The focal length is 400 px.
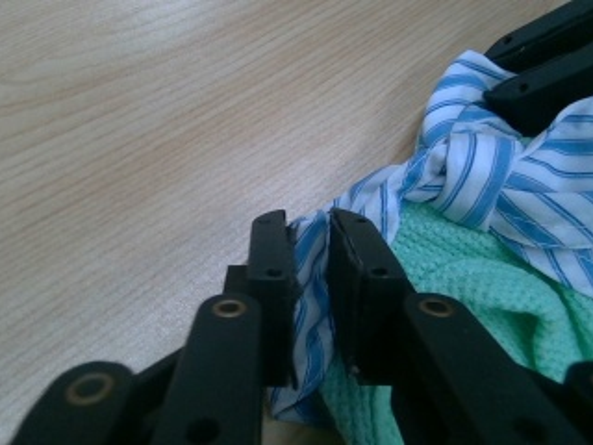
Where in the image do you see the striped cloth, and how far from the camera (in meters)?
[312,279], 0.093 meters

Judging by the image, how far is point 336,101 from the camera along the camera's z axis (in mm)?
139

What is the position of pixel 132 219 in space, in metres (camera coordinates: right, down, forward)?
(-0.046, -0.001, 0.108)

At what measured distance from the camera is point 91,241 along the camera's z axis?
0.104 m

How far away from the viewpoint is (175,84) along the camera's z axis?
128mm

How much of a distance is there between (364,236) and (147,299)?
2.28 inches

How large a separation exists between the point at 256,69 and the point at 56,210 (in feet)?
0.257

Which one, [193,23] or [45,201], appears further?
[193,23]

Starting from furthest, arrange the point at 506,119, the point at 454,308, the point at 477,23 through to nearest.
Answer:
the point at 477,23 → the point at 506,119 → the point at 454,308

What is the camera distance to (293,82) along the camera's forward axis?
13.9 cm

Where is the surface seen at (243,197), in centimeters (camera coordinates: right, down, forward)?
(-1.6, -0.7, 11.8)

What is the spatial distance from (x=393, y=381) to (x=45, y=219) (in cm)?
9.5

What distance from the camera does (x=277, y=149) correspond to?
0.127 metres

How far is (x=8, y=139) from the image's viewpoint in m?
0.109

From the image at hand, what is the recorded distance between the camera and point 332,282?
8.8 cm

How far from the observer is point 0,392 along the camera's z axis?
0.087 meters

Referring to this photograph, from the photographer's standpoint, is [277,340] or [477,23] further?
[477,23]

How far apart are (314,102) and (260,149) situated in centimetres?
2.7
